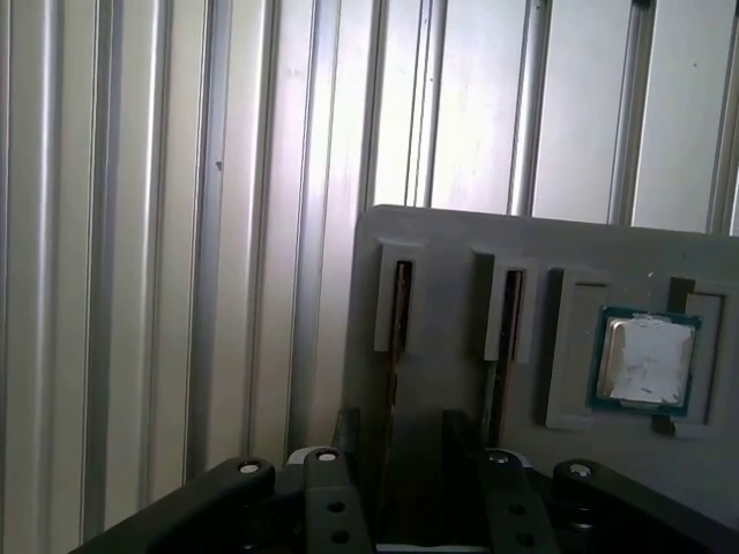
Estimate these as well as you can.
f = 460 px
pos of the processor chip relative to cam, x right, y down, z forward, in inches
(3.8, 1.1, 6.2)
